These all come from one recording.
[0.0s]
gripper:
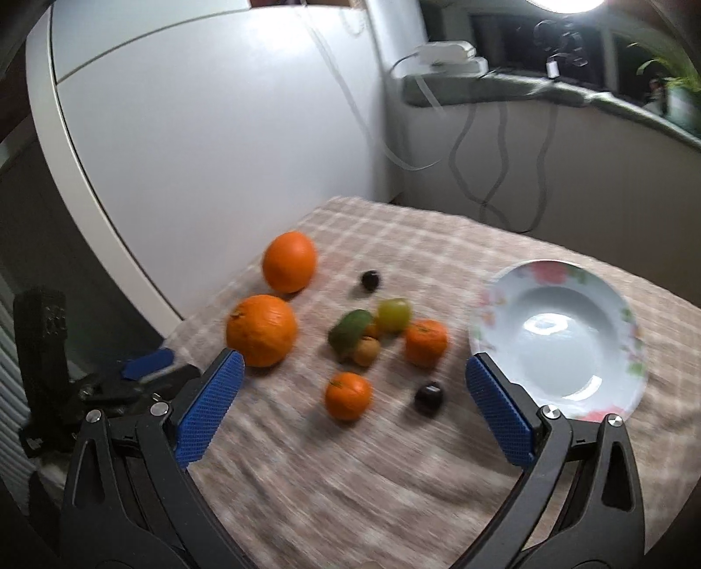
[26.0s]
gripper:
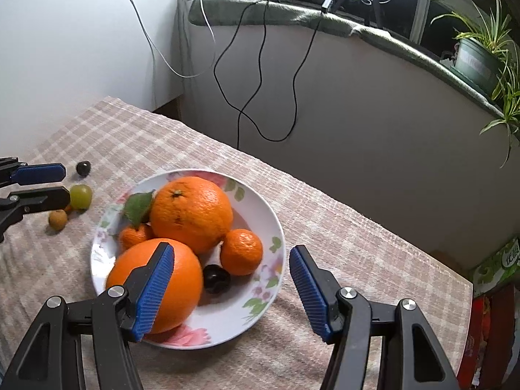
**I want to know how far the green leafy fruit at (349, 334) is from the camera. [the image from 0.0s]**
It's 229 mm away.

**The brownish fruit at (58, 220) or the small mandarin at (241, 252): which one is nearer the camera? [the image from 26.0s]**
The small mandarin is the nearer one.

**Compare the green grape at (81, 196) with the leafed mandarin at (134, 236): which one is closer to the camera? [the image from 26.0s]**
the leafed mandarin

